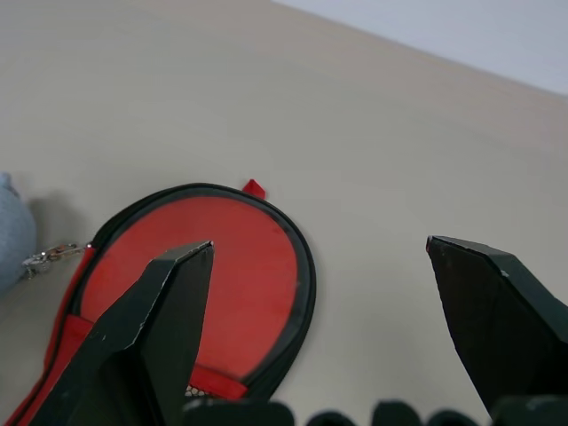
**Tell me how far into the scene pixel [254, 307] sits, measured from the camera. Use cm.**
24.3

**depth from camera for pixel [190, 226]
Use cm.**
27.6

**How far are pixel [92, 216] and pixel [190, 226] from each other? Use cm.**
8.2

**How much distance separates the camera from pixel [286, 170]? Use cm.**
33.2

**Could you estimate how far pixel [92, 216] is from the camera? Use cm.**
28.2

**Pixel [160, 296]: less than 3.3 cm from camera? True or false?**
false

